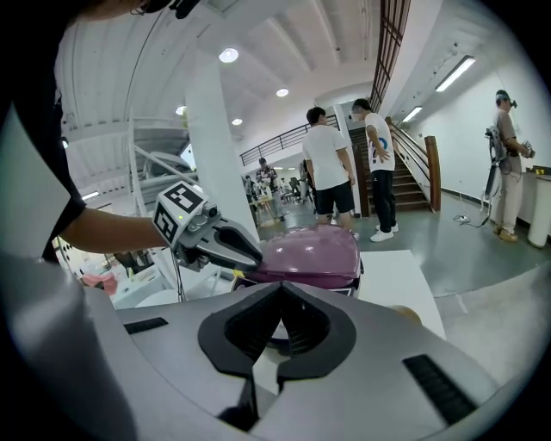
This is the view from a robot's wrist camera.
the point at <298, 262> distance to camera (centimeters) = 21.8
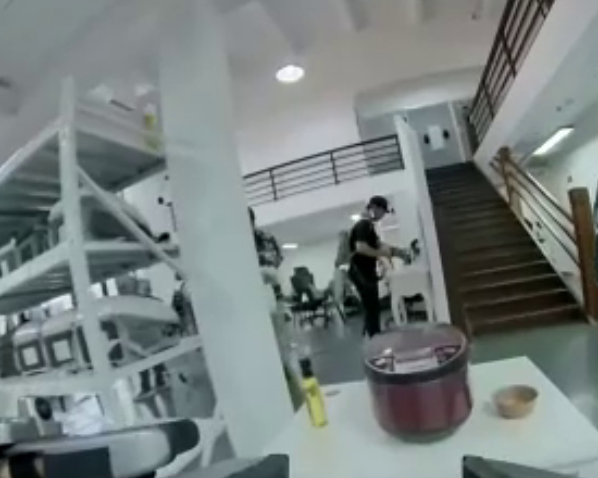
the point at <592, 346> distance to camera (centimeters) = 177.0
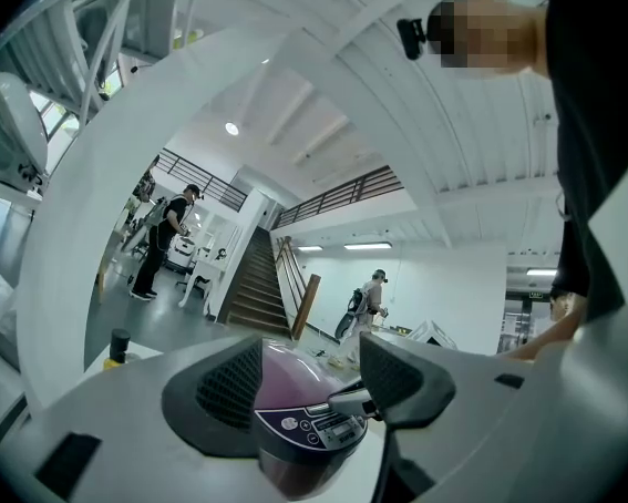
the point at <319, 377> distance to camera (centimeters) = 27.3
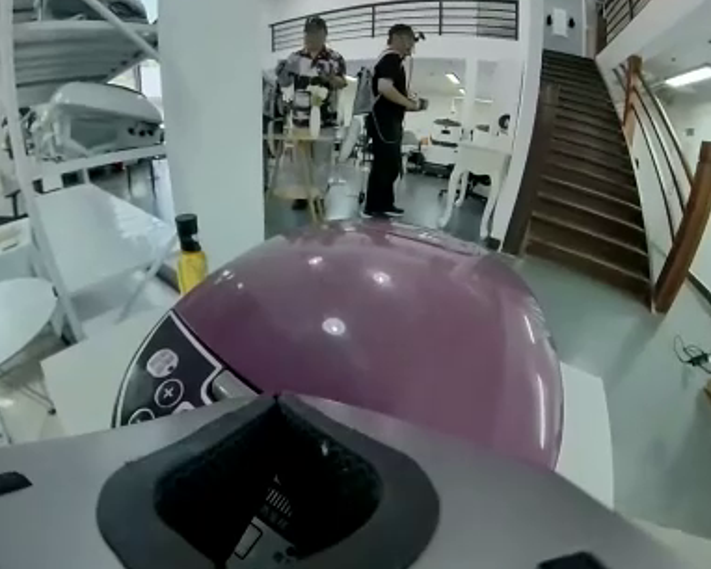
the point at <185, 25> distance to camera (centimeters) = 46.7
